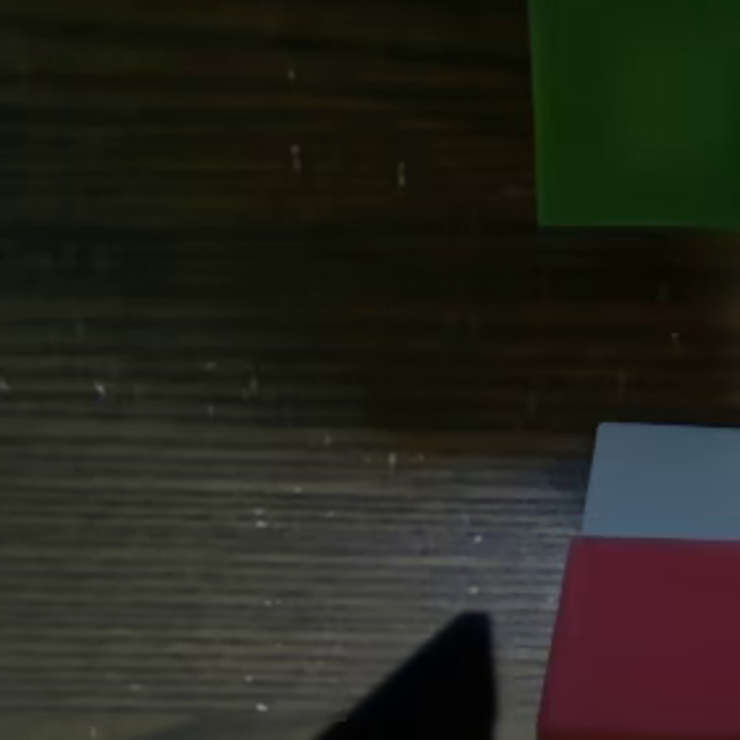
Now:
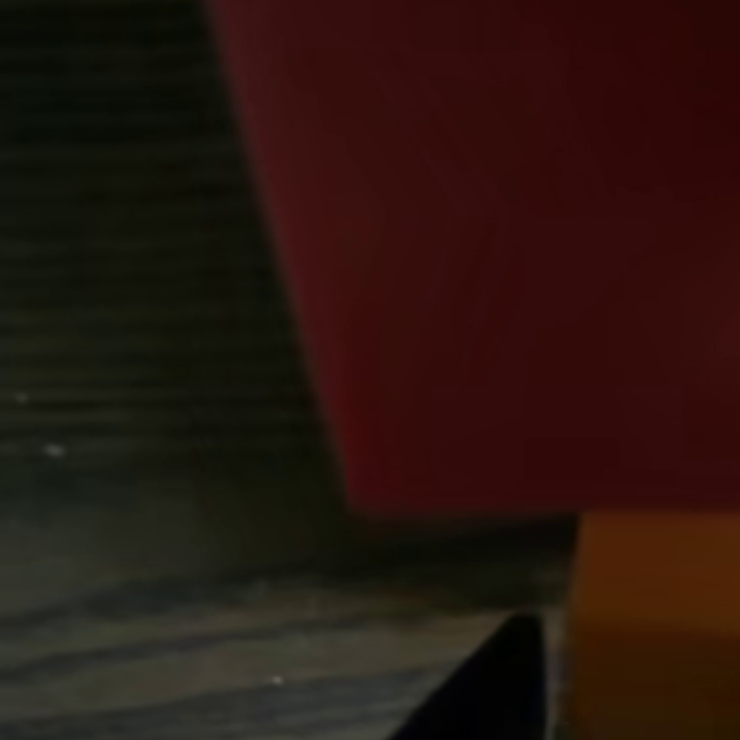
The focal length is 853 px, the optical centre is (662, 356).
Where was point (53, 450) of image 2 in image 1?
[261, 707]
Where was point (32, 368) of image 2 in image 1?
[257, 663]
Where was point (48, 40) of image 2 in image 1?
[311, 508]
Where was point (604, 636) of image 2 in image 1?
moved
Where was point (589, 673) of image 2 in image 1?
moved
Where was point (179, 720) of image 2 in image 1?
out of view
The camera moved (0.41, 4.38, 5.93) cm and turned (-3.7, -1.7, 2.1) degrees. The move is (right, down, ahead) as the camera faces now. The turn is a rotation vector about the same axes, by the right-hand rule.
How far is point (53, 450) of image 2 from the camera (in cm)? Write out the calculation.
Match in image 1: (261, 707)
Lens distortion: too large to triangulate
Depth ≈ 9.5 cm
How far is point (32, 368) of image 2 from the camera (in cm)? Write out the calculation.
Match in image 1: (257, 663)
Lens distortion: too large to triangulate
Depth ≈ 8.9 cm
